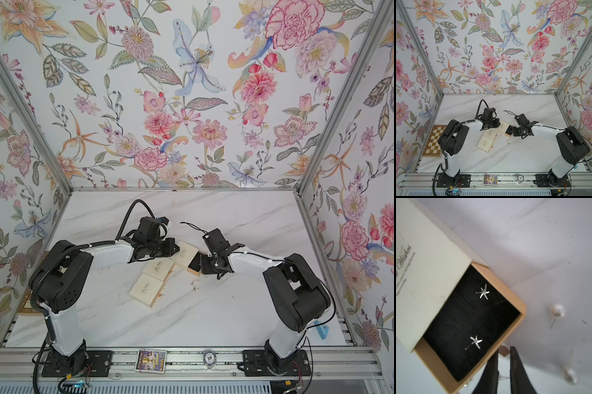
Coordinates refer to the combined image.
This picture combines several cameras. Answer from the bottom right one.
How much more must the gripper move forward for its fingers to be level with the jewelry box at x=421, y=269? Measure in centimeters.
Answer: 1.8 cm
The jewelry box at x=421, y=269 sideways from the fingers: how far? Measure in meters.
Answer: 0.063 m left
